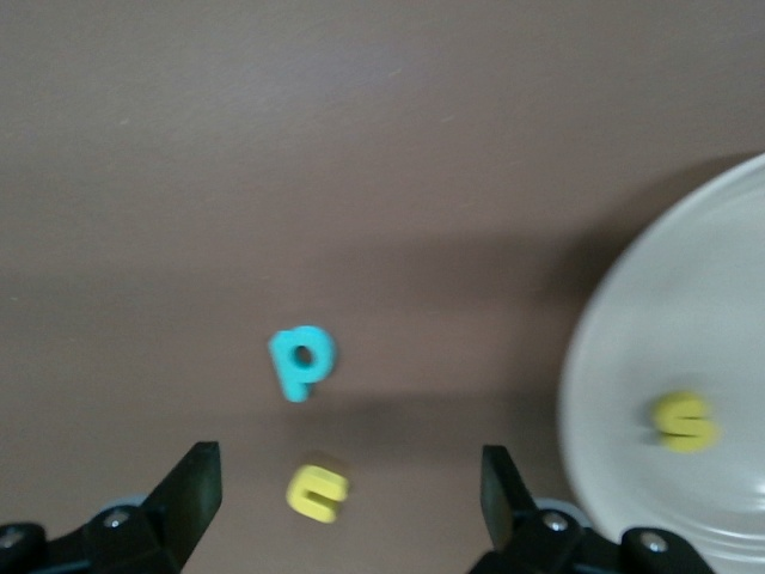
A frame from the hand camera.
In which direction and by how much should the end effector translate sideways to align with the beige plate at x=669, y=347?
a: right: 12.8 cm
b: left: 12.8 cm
a

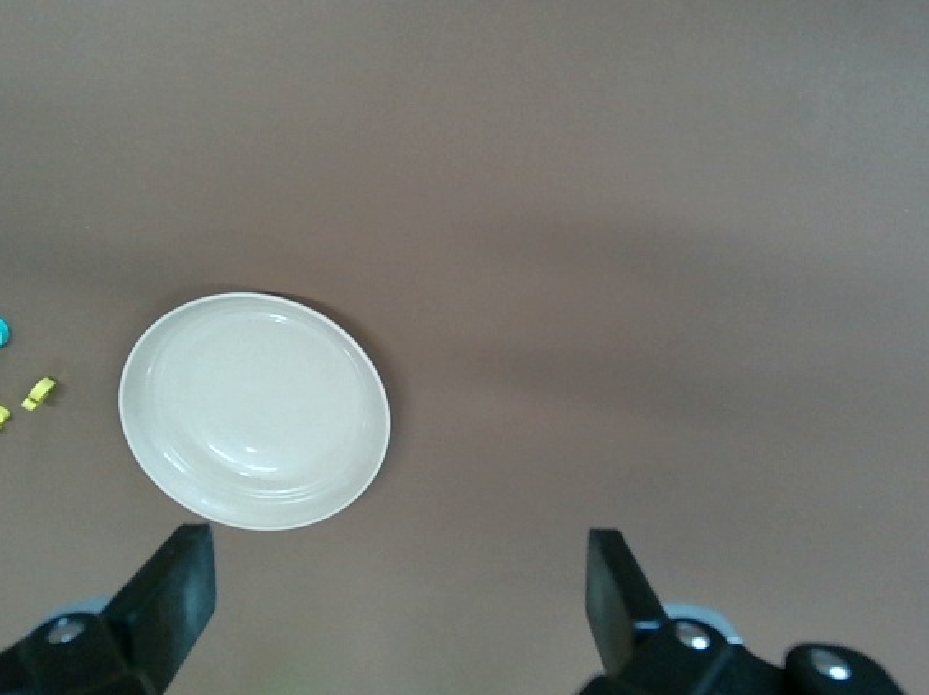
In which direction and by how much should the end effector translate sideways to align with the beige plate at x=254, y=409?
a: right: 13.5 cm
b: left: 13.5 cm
b

